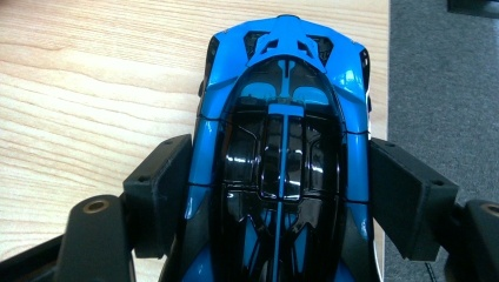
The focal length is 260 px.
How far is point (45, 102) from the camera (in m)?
0.164
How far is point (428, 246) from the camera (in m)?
0.068
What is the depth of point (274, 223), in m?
0.078
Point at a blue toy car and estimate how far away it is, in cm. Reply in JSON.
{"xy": [278, 227], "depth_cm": 7.8}
